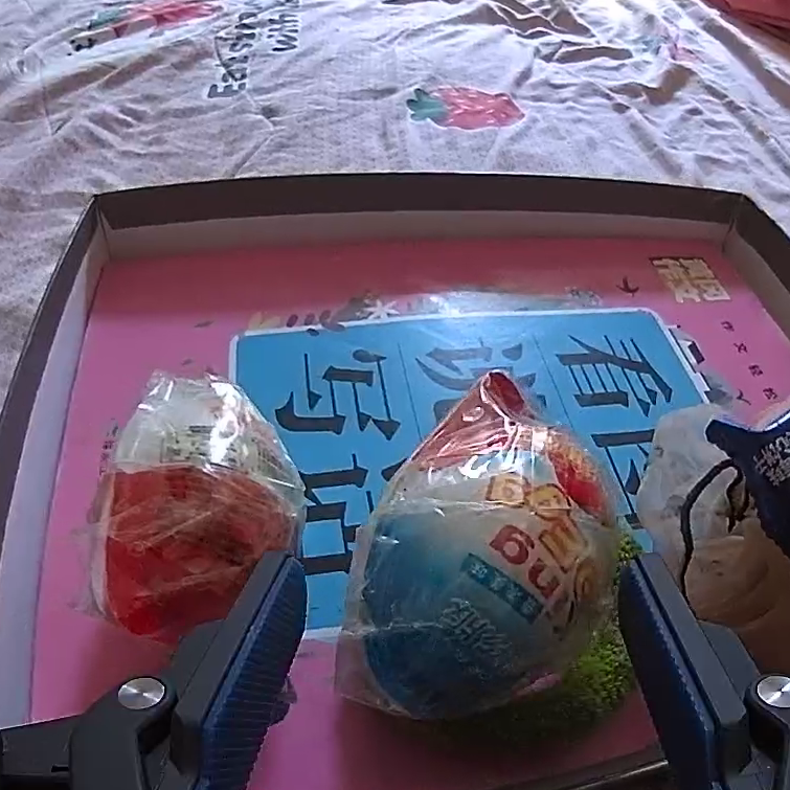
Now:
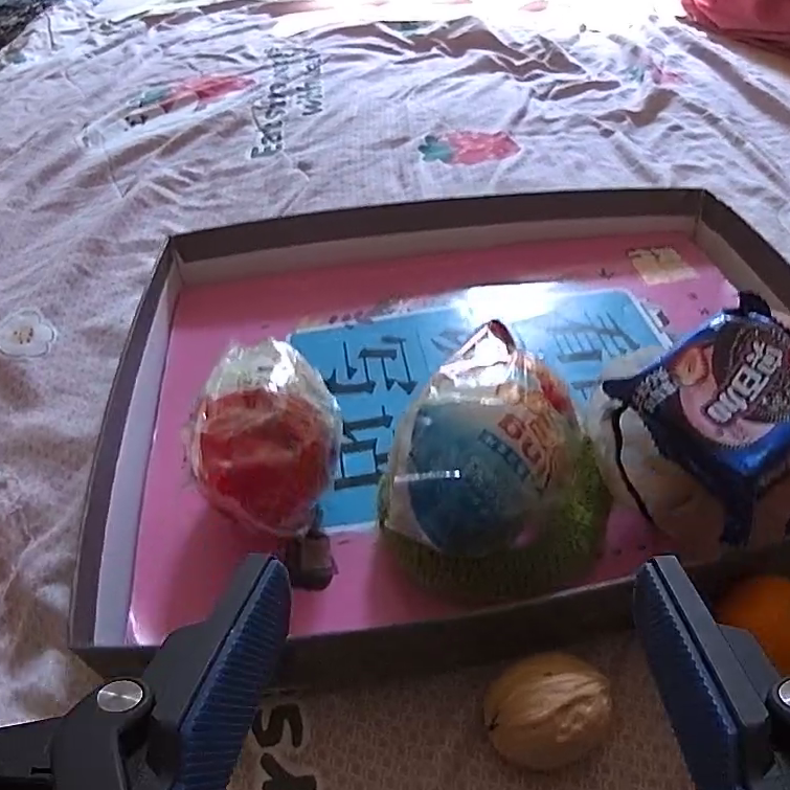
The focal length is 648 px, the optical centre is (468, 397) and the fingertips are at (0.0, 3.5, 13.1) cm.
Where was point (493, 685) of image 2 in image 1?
out of view
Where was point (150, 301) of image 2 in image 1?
[65, 277]
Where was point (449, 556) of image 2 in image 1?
[432, 720]
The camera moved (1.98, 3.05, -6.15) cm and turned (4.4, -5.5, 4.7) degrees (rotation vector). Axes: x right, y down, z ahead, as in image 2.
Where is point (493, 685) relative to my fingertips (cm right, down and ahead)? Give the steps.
Same point in image 1: out of view, so can't triangulate
Estimated depth ≈ 16.1 cm
Right of the camera ≈ 0.7 cm
Down from the camera ≈ 7.7 cm
Offset = (right, down, depth) - fingertips = (0.7, 7.7, 16.1) - (0.0, 3.5, 13.1) = (0.7, 4.2, 3.0) cm
Between the fingers? no
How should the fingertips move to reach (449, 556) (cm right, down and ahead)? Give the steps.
Same point in image 1: (432, 720)
Lens distortion: too large to triangulate
Estimated depth ≈ 17.9 cm
Right of the camera = (x - centre x) * depth / focal length = (449 - 468) * 17.9 / 648 = -0.5 cm
Down from the camera = (y - centre y) * depth / focal length = (556 - 397) * 17.9 / 648 = 4.4 cm
Offset = (right, down, depth) - fingertips = (-0.5, 4.4, 17.9) - (0.0, 3.5, 13.1) = (-0.5, 0.9, 4.8) cm
Between the fingers? no
